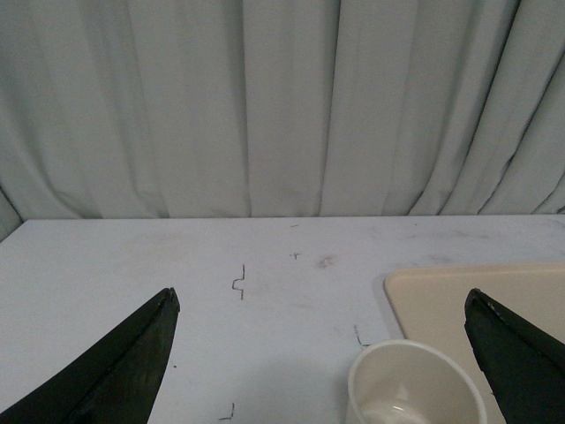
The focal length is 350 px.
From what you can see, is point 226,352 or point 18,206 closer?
point 226,352

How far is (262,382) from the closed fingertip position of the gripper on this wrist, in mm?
289

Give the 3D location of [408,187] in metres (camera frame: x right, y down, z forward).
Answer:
(0.212, -0.050, 0.592)

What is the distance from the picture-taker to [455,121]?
511 mm

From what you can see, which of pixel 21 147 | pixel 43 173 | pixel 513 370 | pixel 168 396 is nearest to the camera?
pixel 513 370

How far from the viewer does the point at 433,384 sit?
302mm

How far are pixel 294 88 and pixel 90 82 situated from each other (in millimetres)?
271

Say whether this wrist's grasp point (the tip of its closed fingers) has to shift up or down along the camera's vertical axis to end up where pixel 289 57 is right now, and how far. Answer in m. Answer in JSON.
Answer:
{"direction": "up", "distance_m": 0.227}

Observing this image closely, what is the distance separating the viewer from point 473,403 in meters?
0.256

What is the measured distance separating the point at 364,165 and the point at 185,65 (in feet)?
0.970

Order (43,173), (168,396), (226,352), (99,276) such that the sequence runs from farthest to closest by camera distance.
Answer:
(43,173), (99,276), (226,352), (168,396)

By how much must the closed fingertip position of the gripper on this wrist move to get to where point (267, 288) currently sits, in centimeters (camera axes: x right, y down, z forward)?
(-2.9, 7.3, 36.8)

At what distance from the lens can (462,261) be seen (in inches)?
20.38

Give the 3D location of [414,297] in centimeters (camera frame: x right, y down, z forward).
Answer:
(17.0, 10.3, 45.3)

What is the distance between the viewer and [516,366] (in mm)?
81

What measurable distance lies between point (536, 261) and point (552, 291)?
51 mm

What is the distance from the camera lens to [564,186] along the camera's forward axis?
0.596 meters

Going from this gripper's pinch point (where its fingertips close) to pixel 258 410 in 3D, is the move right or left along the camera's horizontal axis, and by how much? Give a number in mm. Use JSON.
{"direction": "left", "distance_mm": 31}

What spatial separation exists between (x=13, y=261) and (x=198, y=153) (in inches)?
12.42

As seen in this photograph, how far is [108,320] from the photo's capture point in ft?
1.383

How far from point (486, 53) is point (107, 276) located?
59.4 centimetres

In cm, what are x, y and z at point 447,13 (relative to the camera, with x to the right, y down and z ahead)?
(20.7, -25.6, 43.9)

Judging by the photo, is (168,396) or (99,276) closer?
(168,396)

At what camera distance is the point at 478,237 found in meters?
0.572

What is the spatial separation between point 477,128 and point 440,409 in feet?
1.329

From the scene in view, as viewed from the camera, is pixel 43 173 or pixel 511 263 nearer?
pixel 511 263

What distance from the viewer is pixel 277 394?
13.40 inches
